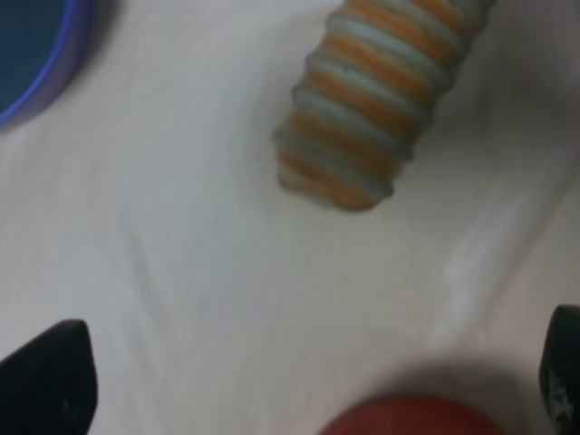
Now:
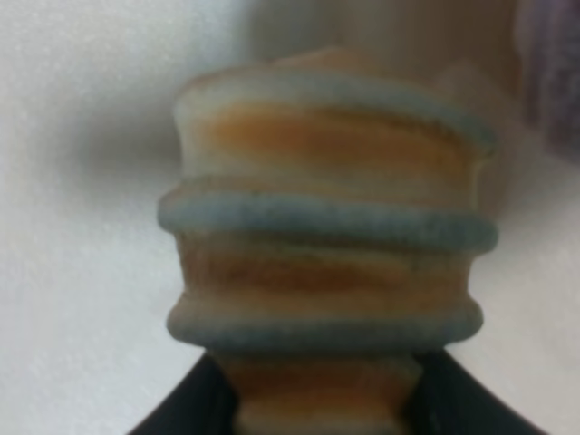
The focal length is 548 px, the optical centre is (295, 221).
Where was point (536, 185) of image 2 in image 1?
[501, 24]
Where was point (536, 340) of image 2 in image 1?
[472, 119]
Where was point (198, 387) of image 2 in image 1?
on the gripper
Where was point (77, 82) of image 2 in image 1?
out of view
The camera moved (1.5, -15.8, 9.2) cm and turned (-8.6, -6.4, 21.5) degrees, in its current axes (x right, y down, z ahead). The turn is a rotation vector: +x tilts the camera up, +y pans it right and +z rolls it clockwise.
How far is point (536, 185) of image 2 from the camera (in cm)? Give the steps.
Match in image 1: (501, 24)
Lens distortion: small
Corrected for the turn = (501, 24) rotated by (8.6, 6.4, -21.5) degrees = (477, -169)
Shift in y = -169 - 185 = -354 px
Pixels from centre = -169 - 221 = -390 px
Depth = (focal length * move down - pixels from centre * move ahead) / shift = (548 * (-15.8) - (-390) * 9.2) / (-354) = (-8658.4 - (-3588)) / (-354) = -5070.4 / (-354) = 14.3 cm
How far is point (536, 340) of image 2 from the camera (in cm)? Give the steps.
Match in image 1: (472, 119)
Lens distortion: small
Corrected for the turn = (472, 119) rotated by (8.6, 6.4, -21.5) degrees = (481, -50)
Shift in y = -50 - 340 = -390 px
Pixels from centre = -50 - 221 = -271 px
Depth = (focal length * move down - pixels from centre * move ahead) / shift = (548 * (-15.8) - (-271) * 9.2) / (-390) = (-8658.4 - (-2493.2)) / (-390) = -6165.2 / (-390) = 15.8 cm
